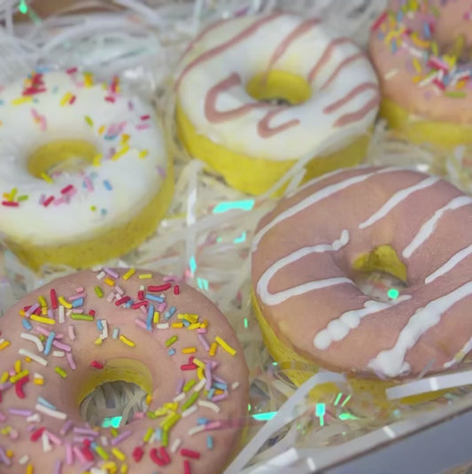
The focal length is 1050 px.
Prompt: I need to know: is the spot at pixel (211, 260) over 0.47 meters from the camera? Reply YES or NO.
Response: NO

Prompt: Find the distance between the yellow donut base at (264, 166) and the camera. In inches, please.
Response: 13.4 inches

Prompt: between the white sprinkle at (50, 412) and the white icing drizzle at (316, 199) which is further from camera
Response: The white icing drizzle

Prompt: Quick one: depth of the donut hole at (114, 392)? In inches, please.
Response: 12.1 inches

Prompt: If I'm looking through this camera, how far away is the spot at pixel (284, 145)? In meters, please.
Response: 0.338 meters

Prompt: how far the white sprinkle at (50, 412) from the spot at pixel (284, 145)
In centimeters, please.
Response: 11.8 centimeters

